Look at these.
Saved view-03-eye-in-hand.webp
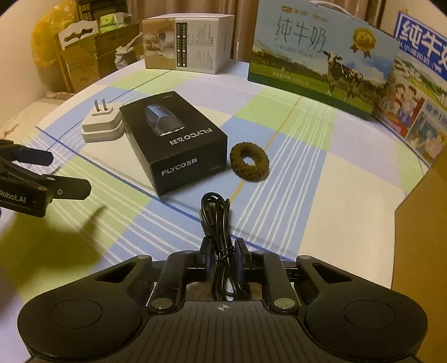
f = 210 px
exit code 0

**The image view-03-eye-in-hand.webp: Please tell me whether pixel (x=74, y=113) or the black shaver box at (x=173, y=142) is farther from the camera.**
pixel (x=74, y=113)

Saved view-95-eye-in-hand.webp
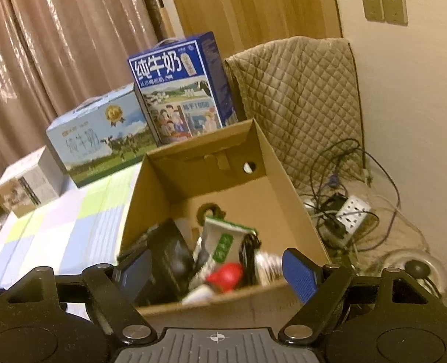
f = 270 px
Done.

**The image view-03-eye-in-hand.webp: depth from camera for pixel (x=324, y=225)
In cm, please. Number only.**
18.8

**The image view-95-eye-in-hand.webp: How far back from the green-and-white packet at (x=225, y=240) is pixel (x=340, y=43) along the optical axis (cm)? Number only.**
33.7

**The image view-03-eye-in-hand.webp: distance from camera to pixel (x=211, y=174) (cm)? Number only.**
21.8

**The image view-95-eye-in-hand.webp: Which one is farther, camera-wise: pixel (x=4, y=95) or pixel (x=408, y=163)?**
pixel (x=4, y=95)

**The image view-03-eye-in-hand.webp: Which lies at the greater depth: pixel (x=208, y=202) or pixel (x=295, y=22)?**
pixel (x=295, y=22)

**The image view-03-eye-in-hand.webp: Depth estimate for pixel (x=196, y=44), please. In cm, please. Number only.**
34.9

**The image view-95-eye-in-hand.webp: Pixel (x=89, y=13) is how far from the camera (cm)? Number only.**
121.0

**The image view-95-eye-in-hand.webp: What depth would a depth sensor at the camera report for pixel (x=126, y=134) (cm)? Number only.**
70.2

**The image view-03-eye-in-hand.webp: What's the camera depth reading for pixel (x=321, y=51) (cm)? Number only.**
28.4

